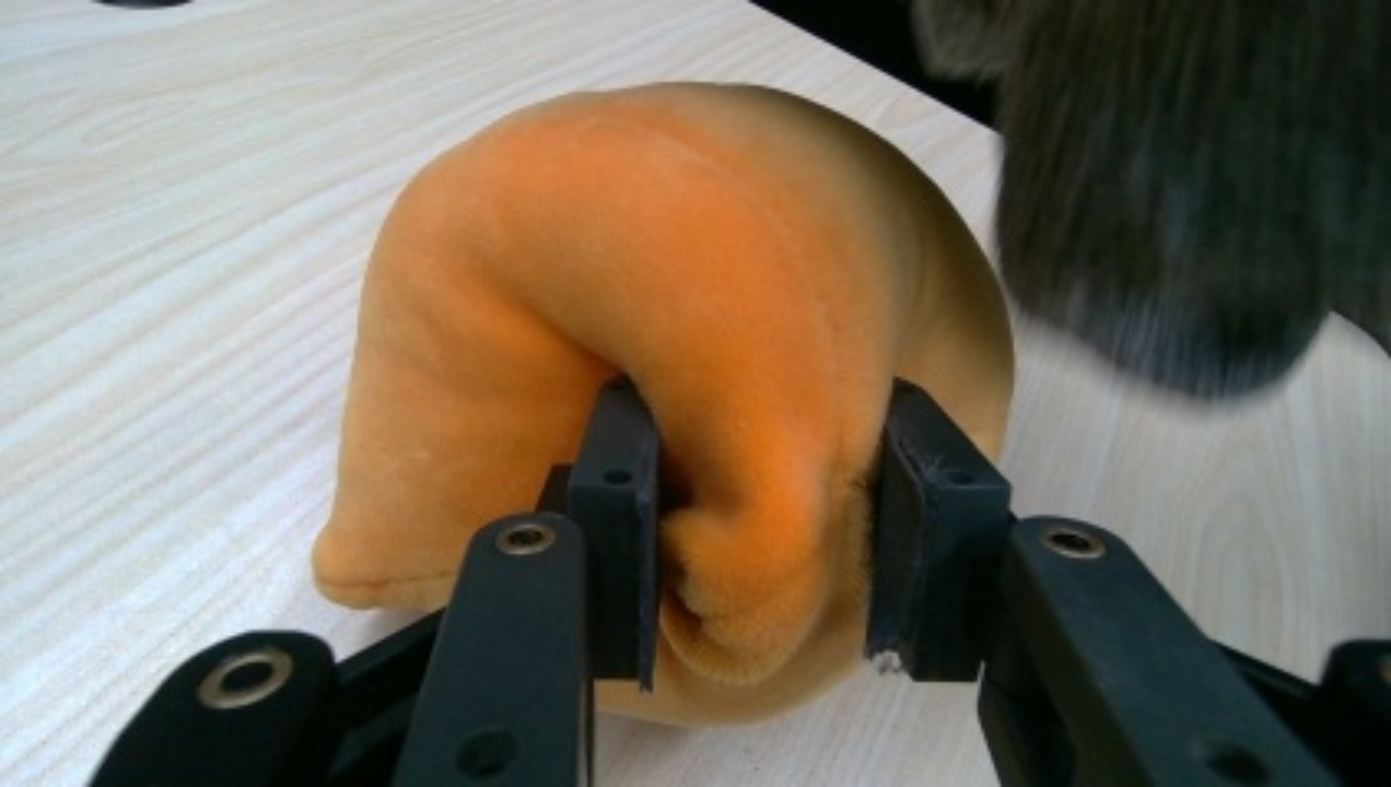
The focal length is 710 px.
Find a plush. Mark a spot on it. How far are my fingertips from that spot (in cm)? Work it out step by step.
Where the fingertips would meet: pixel (756, 441), depth ≈ 11.4 cm
Plush: pixel (677, 237), depth ≈ 8.0 cm
Ahead = object depth − fingertip depth = 8.0 − 11.4 = -3.4 cm
Right of the fingertips ≈ -1.2 cm
Down from the fingertips ≈ -2.5 cm
Straight-line distance = √(ahead² + right² + down²) = √((-3.4)² + (-1.2)² + (-2.5)²) = 4.4 cm
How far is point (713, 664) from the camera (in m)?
0.089
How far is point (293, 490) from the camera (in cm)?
16.9
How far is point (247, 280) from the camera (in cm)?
20.4
